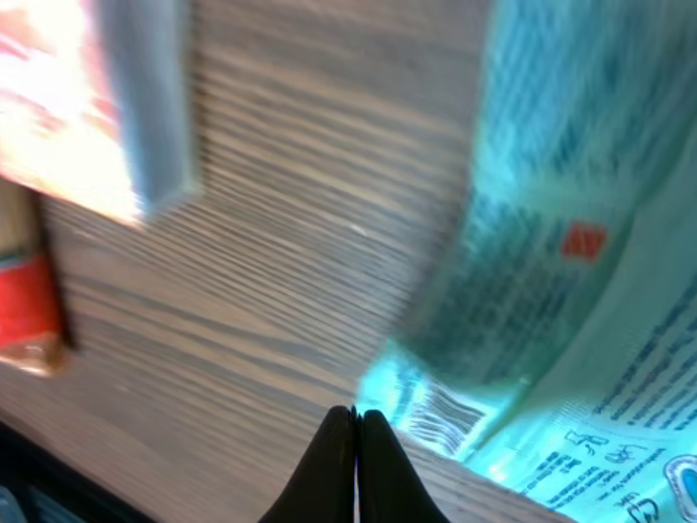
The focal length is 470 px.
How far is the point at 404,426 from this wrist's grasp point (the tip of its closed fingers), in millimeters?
49

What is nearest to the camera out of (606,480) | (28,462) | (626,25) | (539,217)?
(626,25)

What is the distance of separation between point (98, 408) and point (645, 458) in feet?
0.784

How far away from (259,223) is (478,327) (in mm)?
63

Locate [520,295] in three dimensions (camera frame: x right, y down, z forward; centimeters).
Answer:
(3.8, 0.8, 10.4)

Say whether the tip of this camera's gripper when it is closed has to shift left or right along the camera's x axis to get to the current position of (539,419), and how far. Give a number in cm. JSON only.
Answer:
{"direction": "right", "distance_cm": 4.5}

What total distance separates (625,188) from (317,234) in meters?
0.070

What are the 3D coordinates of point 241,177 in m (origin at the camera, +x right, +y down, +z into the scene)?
(-0.028, -0.022, 0.124)

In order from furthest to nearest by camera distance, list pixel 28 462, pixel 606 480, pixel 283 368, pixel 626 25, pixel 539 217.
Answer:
pixel 28 462
pixel 283 368
pixel 606 480
pixel 539 217
pixel 626 25

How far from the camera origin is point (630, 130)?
0.079m

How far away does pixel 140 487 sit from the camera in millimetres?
270

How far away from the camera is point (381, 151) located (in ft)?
0.336

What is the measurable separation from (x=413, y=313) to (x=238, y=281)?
2.19 inches

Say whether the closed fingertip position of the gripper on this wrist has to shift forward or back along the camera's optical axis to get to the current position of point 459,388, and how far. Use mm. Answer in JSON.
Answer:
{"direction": "forward", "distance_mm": 28}

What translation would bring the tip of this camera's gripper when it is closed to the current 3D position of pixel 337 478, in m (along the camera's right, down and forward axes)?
(-0.004, -0.004, -0.029)

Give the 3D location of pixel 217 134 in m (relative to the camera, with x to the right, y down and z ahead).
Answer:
(-0.033, -0.032, 0.120)

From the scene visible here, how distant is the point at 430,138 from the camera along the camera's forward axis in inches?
3.78

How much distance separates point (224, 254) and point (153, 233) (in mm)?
28

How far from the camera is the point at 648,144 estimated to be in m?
0.079

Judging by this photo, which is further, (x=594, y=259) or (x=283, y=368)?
(x=283, y=368)

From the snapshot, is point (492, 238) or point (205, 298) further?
point (205, 298)

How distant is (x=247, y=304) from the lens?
14.8cm

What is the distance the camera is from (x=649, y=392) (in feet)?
0.320

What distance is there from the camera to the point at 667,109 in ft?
0.249

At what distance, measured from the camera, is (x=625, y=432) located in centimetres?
10.5

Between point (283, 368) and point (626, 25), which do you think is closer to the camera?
point (626, 25)

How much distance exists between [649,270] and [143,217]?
0.364 feet
